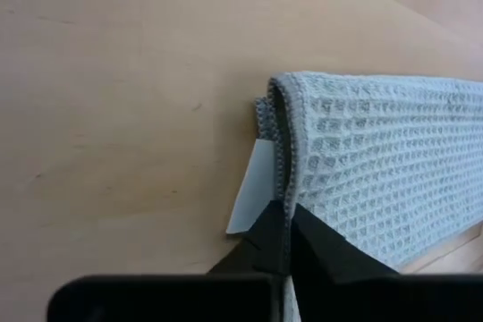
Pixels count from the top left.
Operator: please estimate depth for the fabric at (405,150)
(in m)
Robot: about 0.155 m
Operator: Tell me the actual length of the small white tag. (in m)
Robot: about 0.036 m
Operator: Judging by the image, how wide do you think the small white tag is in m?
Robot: about 0.013 m
